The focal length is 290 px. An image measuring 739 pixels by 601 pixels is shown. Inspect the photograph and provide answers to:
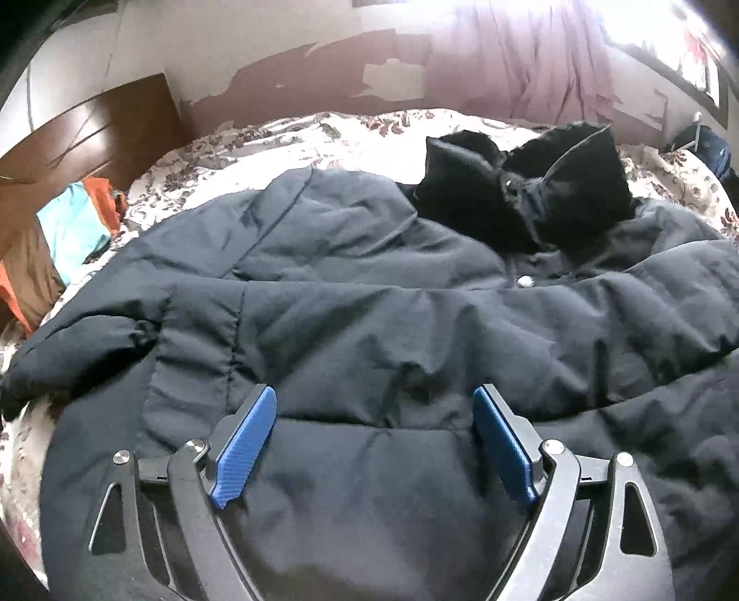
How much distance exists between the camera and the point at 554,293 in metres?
0.139

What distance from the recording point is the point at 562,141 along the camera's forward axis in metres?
0.190

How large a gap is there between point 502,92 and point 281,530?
1071 millimetres

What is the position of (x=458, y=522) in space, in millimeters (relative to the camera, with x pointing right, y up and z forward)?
(33, -78, 82)

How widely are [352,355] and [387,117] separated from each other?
699 mm

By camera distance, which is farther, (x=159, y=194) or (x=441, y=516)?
(x=159, y=194)

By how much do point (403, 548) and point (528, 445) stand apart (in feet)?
0.187

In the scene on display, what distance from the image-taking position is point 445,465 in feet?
0.328

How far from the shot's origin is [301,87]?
771mm

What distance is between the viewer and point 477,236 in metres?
0.226

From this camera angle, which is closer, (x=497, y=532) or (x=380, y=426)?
(x=497, y=532)

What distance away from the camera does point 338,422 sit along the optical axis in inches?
4.62

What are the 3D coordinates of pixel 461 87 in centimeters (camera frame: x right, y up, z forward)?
(29.1, 73.4, 66.7)

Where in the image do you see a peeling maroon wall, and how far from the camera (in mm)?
(324, 83), 756 mm

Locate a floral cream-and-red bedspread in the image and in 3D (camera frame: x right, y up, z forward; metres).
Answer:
(287, 139), at (-0.221, 0.458, 0.621)

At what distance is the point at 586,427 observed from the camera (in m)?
0.099

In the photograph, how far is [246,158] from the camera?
64.5cm

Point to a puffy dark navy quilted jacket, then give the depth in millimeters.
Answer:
(370, 315), 137 millimeters

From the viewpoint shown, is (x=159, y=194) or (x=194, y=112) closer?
(x=159, y=194)

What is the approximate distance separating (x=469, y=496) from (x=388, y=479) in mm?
33
